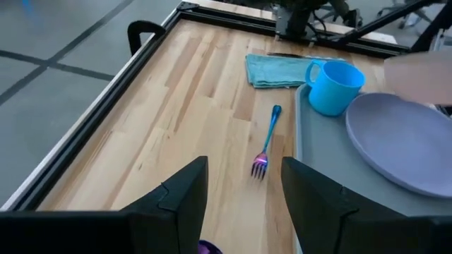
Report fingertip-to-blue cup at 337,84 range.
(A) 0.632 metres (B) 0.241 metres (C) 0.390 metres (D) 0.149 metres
C
